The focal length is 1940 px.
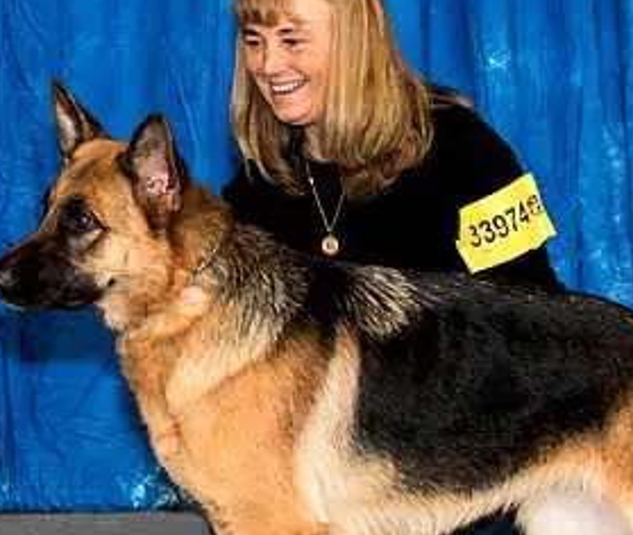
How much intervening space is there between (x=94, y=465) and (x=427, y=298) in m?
1.95

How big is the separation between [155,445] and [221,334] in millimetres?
223

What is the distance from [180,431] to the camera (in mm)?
3136

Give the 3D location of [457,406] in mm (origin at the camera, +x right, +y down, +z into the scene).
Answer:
(229, 228, 3226)

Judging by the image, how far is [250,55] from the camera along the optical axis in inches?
139

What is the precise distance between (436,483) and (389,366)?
0.68 ft

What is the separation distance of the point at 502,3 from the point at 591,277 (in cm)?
74

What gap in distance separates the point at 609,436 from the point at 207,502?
25.8 inches

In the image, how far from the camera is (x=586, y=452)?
320 cm

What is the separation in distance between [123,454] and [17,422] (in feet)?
0.95

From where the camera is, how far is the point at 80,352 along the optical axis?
495 centimetres

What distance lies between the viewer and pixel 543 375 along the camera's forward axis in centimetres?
321

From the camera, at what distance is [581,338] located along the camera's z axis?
10.6ft

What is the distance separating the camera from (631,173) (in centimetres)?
502

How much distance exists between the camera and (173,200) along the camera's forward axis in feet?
10.1

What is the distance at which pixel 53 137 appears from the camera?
16.0 ft

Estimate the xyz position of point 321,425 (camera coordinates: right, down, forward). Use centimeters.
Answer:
(1, 26, 318)

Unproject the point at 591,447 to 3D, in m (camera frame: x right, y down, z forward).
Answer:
(0.44, 0.29, 3.20)
